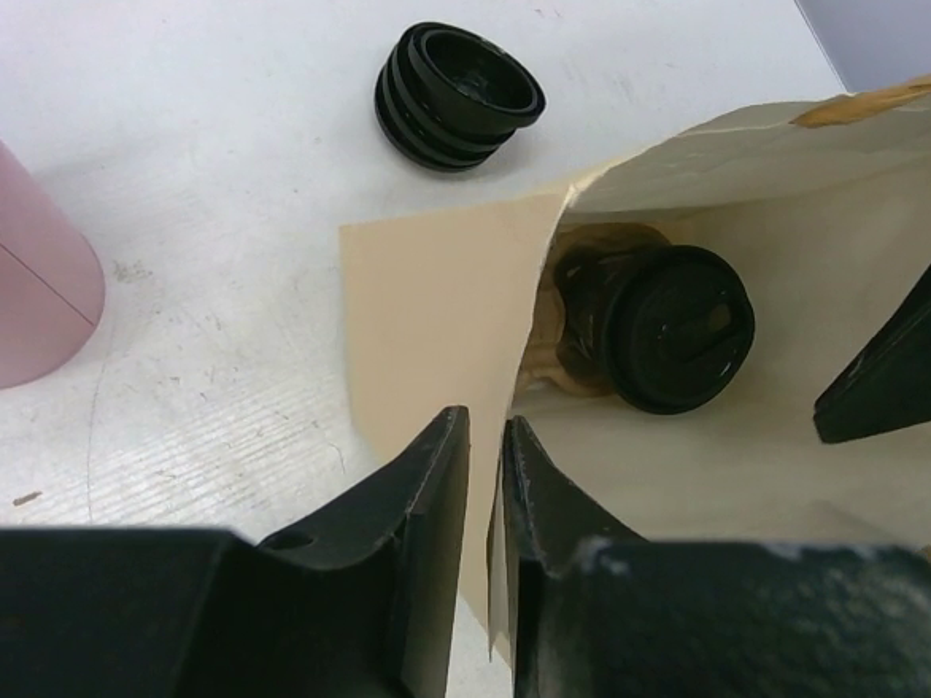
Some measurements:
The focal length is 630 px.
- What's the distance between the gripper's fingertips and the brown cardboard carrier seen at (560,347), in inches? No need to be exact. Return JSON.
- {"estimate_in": 8}
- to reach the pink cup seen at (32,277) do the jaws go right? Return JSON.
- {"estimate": false}
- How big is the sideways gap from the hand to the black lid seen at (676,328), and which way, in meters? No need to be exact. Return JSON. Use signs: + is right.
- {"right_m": 0.08}
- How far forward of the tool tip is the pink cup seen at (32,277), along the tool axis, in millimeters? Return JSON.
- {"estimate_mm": 102}
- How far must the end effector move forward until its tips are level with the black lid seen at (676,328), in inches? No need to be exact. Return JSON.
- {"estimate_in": 5}
